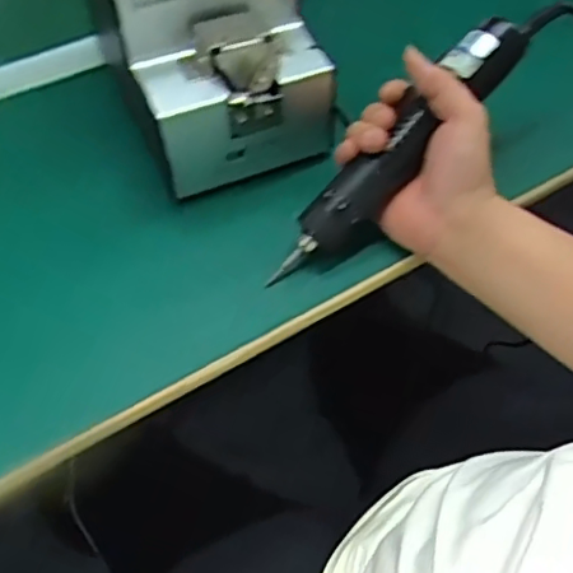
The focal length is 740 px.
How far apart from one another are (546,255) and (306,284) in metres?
0.162

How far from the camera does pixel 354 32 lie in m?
0.752

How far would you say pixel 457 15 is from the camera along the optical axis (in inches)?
28.52

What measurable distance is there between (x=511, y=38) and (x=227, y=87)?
0.189m

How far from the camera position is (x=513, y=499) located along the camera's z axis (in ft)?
1.277

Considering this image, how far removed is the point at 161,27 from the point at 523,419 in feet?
1.415

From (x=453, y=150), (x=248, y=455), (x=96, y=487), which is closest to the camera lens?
(x=453, y=150)

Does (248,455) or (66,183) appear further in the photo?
(248,455)

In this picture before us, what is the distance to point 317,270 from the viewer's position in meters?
0.496

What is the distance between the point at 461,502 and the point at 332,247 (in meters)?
0.183

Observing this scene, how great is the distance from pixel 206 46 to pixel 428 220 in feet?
0.591

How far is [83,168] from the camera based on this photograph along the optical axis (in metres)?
0.619

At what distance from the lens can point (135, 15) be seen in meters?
0.474

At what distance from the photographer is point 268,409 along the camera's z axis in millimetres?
815

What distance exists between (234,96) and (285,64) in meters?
0.044

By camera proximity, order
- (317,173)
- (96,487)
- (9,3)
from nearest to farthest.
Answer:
1. (317,173)
2. (96,487)
3. (9,3)

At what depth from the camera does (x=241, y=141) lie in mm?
514

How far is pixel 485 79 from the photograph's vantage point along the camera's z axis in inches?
19.33

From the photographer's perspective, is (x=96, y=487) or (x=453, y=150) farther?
(x=96, y=487)

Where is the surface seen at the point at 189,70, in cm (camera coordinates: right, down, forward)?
(-6.1, -13.9, 49.1)

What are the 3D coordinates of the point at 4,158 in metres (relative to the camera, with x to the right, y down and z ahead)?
(-0.213, -0.097, 0.595)

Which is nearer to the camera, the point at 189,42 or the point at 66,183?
the point at 189,42

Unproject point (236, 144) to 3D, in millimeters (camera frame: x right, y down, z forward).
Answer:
(-33, -97, 513)
